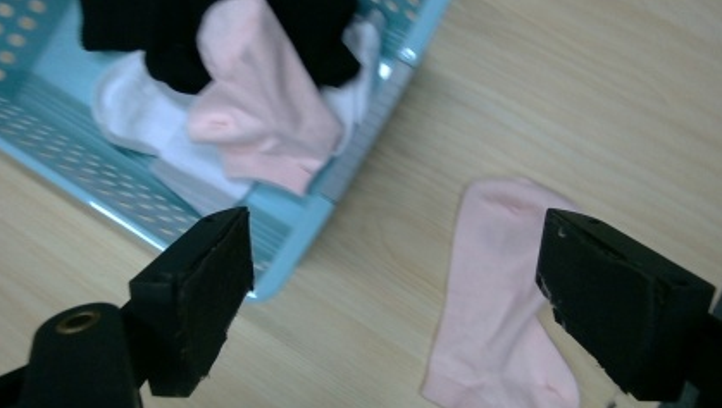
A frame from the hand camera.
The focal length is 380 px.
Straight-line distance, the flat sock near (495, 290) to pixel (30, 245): 0.350 m.
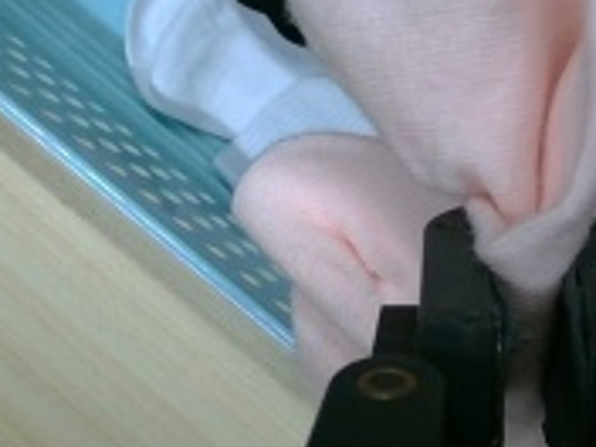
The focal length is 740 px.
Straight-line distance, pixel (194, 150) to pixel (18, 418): 0.142 m.
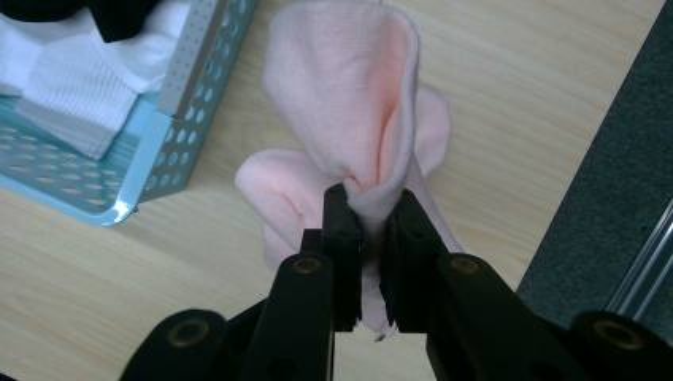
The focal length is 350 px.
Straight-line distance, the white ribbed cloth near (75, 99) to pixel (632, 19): 0.380 m.
